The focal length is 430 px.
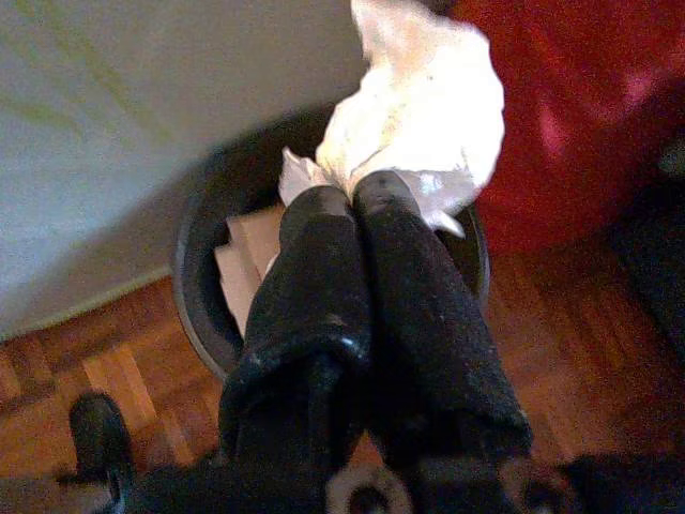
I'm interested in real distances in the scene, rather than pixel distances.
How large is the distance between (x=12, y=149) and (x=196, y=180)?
6.60 inches

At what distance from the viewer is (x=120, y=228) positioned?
0.457 metres

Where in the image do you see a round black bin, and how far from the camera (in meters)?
(198, 295), 0.405 meters

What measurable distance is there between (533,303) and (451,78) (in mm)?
649

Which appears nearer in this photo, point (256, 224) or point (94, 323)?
point (256, 224)

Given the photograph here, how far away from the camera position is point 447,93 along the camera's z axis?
0.376ft

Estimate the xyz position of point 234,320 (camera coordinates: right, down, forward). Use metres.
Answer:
(-0.111, 0.073, 0.458)

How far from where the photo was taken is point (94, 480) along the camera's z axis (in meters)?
0.600

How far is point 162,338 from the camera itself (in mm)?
657

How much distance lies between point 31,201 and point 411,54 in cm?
34.5

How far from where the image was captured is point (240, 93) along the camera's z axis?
33.4 cm

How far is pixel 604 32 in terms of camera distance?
22.9cm

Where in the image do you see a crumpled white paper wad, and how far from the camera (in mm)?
(419,101), 113 mm

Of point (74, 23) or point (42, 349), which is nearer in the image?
point (74, 23)

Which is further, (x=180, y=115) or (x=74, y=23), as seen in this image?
(x=180, y=115)

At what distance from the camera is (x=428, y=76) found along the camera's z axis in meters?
0.114

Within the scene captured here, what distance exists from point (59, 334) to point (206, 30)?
0.589 metres

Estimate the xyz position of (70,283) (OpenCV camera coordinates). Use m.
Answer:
(-0.340, 0.039, 0.540)

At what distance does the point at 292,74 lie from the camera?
34.2 cm
